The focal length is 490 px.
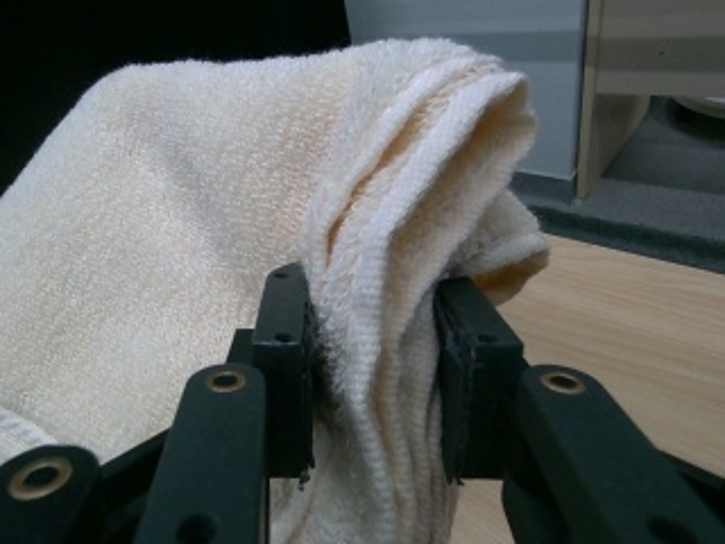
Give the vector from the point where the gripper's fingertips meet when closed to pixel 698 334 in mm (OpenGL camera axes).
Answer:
(238, -38, -256)

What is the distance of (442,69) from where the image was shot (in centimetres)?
7.7

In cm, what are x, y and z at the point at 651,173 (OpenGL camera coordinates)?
(84.4, 29.0, -151.5)

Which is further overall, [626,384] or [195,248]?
[626,384]

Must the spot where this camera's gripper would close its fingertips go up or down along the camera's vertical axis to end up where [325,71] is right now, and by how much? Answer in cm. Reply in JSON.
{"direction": "up", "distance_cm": 4.2}

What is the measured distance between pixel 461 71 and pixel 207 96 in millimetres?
51

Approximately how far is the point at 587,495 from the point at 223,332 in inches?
2.54

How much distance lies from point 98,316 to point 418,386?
6.5cm

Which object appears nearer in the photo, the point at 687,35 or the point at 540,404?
the point at 540,404

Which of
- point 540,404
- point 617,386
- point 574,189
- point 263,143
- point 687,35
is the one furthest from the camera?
point 574,189

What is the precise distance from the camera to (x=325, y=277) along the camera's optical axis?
0.267ft

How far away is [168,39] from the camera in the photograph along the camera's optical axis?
3.181ft

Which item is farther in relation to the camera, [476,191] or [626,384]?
[626,384]

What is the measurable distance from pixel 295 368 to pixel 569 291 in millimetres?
396

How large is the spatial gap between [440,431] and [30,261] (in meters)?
0.094

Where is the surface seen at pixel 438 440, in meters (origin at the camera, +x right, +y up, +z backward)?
(0.013, -0.029, -0.086)

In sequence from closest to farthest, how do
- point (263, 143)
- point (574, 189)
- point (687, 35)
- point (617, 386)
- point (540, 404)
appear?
point (540, 404) → point (263, 143) → point (617, 386) → point (687, 35) → point (574, 189)

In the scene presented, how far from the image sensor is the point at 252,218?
9.2 cm

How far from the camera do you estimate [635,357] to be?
1.189 feet

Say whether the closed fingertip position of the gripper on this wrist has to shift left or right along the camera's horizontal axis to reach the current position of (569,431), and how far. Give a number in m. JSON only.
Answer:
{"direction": "right", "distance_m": 0.025}

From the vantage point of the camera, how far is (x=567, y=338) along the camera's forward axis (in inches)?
15.20

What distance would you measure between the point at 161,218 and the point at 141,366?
3.0cm

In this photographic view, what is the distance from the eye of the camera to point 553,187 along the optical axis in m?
1.504

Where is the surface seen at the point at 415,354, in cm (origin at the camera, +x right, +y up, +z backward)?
(0.9, -1.4, -8.4)

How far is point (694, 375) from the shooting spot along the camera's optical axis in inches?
13.55

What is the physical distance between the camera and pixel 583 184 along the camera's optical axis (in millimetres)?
1463

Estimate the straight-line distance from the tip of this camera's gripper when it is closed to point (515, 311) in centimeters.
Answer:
33.0
